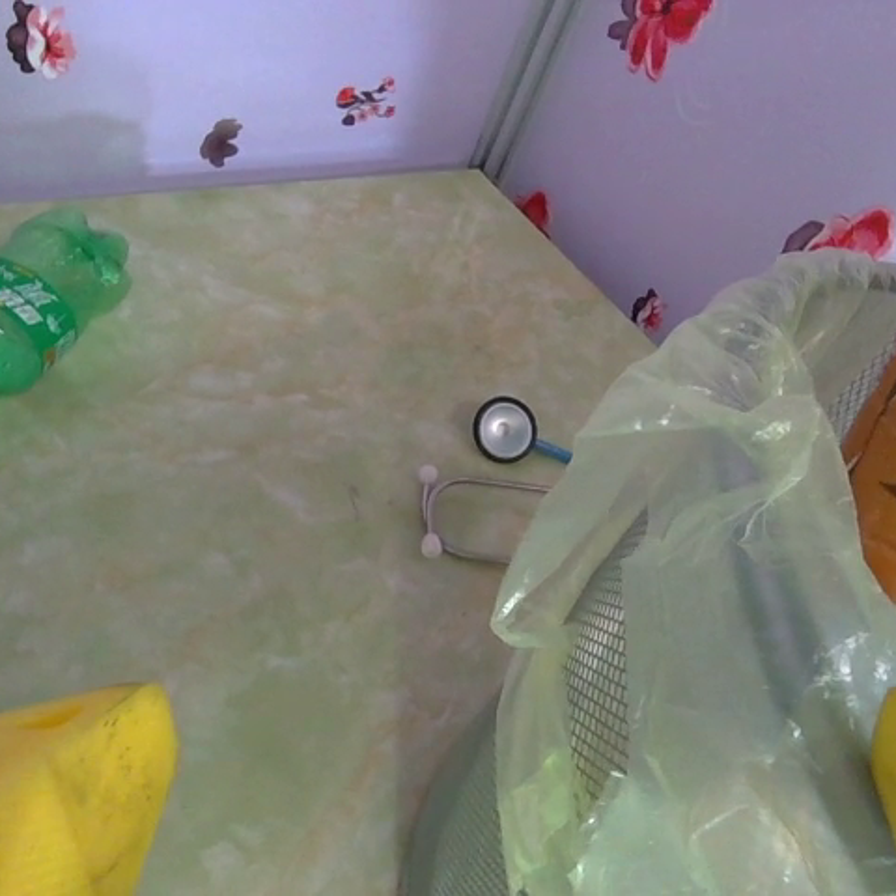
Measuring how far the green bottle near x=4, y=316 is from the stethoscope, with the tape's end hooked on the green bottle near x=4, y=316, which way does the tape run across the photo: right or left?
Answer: Right
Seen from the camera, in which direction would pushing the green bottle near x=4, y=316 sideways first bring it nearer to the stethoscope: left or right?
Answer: Right
